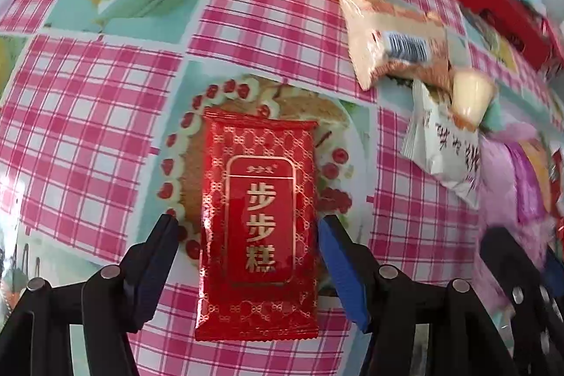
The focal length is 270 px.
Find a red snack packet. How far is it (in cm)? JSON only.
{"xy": [259, 224], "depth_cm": 11.6}
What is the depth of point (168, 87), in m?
0.141
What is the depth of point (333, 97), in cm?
15.2
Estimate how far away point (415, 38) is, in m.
0.136
